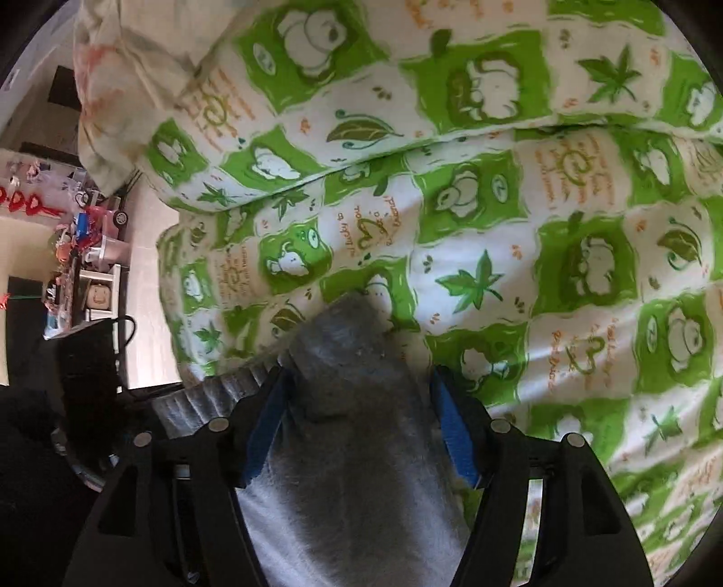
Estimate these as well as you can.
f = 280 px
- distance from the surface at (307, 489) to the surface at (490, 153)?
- 15.9 cm
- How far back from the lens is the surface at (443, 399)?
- 9.3 cm
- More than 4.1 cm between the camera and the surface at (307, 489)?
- yes
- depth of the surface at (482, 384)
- 9.4 cm
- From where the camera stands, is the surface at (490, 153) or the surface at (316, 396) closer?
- the surface at (490, 153)
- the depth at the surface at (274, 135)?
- 8.9 cm
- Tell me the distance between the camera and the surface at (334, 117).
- 8.0 cm
